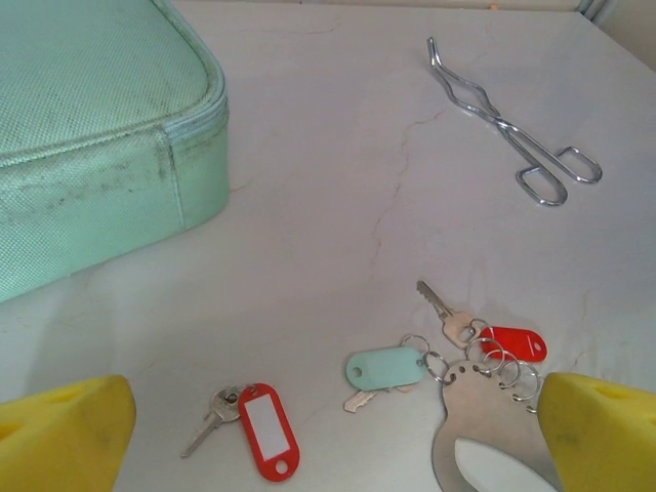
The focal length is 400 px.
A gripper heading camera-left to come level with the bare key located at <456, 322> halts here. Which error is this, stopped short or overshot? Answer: overshot
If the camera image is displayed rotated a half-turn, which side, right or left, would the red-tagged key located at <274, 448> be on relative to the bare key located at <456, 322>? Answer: right
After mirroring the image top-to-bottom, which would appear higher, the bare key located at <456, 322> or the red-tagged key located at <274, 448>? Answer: the red-tagged key
